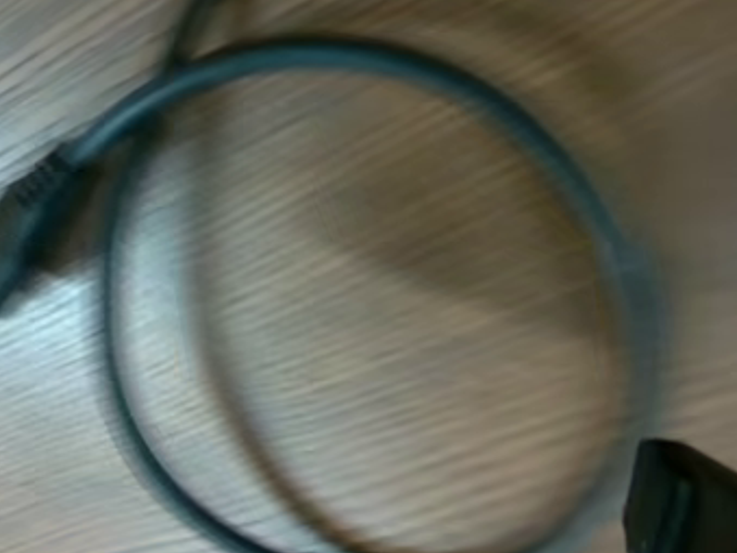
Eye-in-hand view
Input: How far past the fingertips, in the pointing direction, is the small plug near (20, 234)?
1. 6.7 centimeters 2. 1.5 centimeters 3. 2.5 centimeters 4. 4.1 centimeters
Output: 1
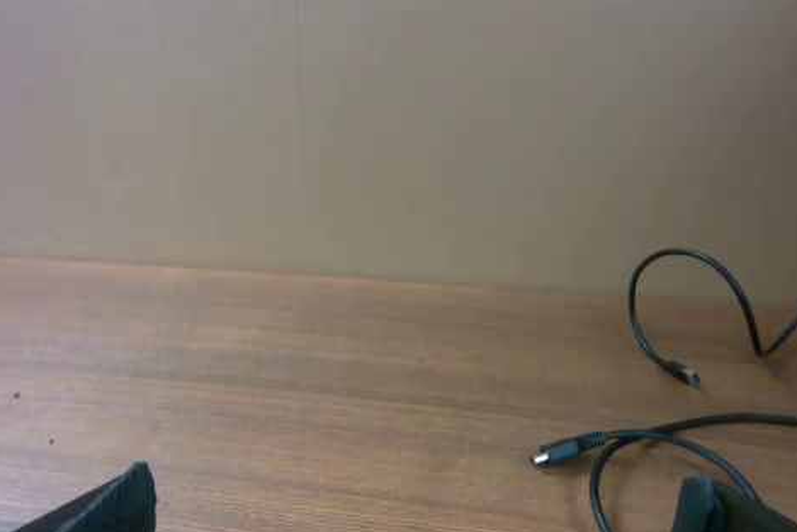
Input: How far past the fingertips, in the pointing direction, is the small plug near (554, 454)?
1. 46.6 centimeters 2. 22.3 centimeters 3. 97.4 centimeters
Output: 2
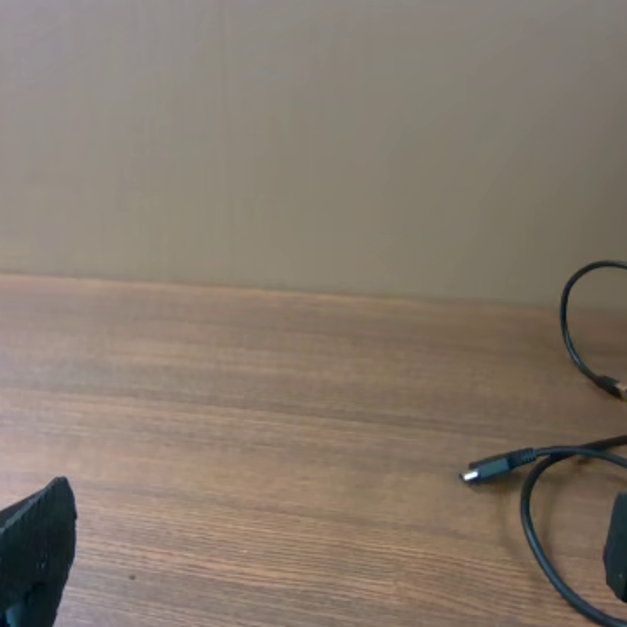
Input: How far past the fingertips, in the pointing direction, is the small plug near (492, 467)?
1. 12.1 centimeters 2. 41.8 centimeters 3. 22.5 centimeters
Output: 3
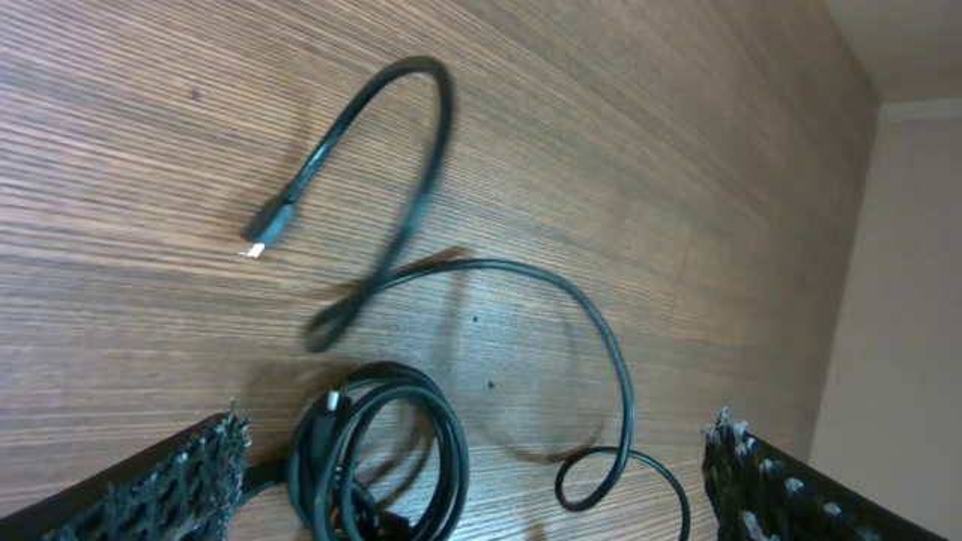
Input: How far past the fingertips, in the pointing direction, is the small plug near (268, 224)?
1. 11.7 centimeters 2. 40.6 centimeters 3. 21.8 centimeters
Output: 1
